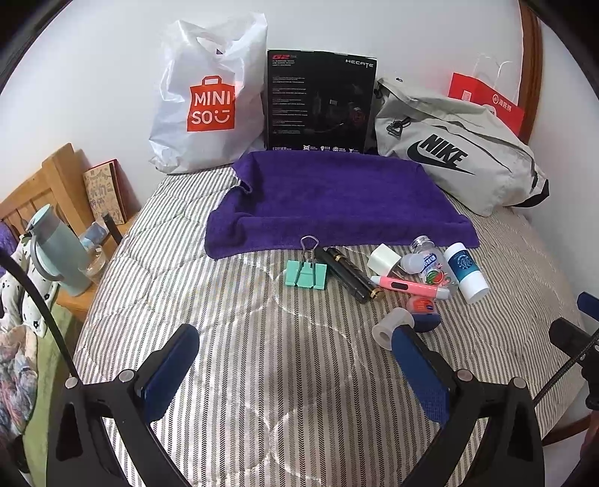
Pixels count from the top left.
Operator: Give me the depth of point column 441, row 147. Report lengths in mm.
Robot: 336mm
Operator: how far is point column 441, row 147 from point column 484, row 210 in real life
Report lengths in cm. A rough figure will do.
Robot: 15cm
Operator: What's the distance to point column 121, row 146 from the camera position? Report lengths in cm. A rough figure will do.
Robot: 48cm
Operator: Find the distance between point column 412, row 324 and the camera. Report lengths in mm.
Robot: 189mm
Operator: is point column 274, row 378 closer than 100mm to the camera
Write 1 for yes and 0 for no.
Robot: 0
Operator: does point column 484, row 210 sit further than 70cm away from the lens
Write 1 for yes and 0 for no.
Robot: 0
